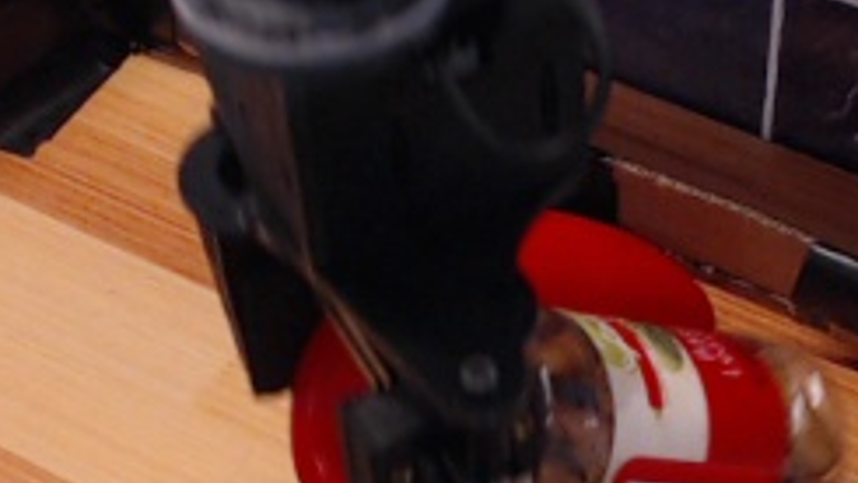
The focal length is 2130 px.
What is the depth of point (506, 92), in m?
0.306
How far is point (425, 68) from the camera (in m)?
0.295
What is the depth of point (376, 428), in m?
0.314
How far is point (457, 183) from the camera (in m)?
0.314
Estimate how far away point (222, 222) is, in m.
0.351
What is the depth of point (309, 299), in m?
0.374
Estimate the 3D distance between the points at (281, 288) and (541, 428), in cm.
6.7
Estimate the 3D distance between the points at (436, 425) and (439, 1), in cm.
6.3
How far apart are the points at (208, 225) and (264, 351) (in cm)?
2.8
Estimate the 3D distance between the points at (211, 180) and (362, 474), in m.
0.059
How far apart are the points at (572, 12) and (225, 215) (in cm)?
7.8
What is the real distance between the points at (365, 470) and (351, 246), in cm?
3.5
